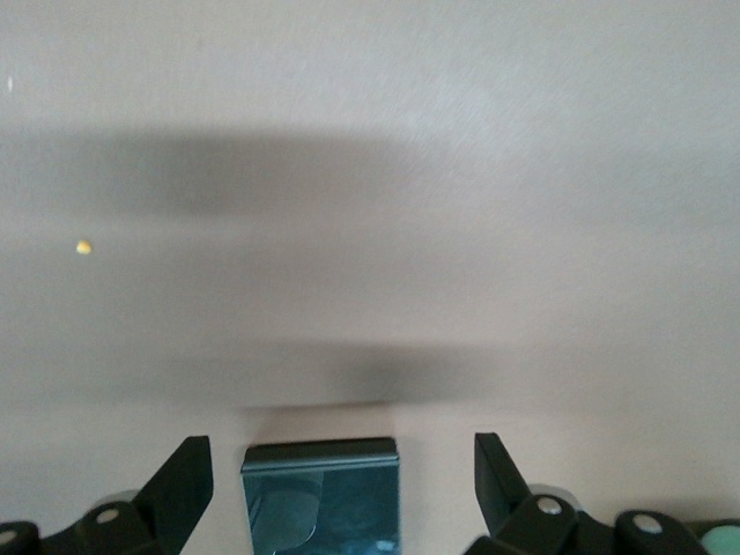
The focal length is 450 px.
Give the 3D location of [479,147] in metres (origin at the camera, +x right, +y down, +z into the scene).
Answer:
(0.041, -0.051, 0.174)

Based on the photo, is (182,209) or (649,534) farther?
(182,209)

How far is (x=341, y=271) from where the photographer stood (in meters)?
0.18

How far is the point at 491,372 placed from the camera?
0.20 metres

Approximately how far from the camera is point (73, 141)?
0.16 metres

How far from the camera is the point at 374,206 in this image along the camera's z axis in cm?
17.8

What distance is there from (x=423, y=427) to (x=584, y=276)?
10.0 centimetres

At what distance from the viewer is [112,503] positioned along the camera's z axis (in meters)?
0.11

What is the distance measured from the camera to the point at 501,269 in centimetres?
19.0

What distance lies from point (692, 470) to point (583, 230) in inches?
5.84

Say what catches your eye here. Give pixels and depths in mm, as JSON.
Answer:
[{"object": "glossy dark phone", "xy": [320, 497], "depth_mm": 205}]

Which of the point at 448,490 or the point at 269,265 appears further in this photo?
the point at 448,490

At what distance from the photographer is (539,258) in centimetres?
18.9

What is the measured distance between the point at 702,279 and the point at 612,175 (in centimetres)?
6.7

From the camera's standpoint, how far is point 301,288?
186 millimetres

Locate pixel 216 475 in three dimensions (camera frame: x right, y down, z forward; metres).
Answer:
(-0.074, 0.094, 0.212)

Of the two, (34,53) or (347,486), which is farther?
(347,486)

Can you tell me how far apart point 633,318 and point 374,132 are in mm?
142
